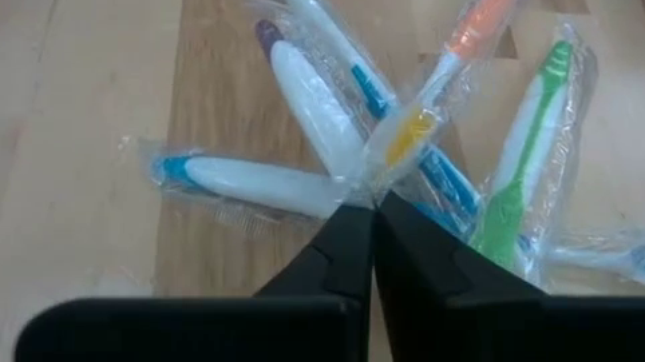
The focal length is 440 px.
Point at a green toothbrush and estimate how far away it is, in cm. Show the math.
Position in the image: (529, 142)
Opposite edges: (505, 145), (548, 158)
Size in the image = sqrt((548 - 505)^2 + (158 - 145)^2) = 45 px
True size ≈ 1.4 cm
Depth = focal length * true size / size in the image = 440 * 1.4 / 45 = 13.7 cm
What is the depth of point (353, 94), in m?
0.142
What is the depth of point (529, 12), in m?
0.189
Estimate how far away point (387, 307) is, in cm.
8.7
